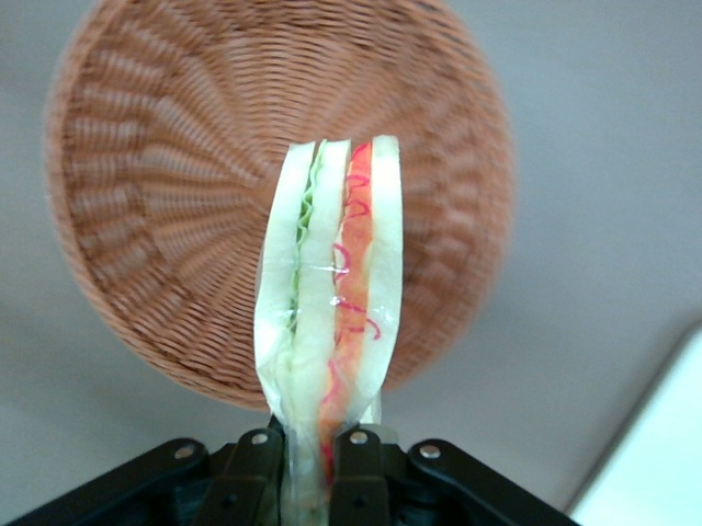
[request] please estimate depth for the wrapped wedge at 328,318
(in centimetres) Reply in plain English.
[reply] Approximately 13.9 cm.
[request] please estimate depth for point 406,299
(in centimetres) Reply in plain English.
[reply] Approximately 30.0 cm.
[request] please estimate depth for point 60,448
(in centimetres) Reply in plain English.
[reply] Approximately 39.3 cm.
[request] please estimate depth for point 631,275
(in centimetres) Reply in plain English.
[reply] Approximately 30.5 cm.
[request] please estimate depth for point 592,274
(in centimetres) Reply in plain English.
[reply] Approximately 30.7 cm.
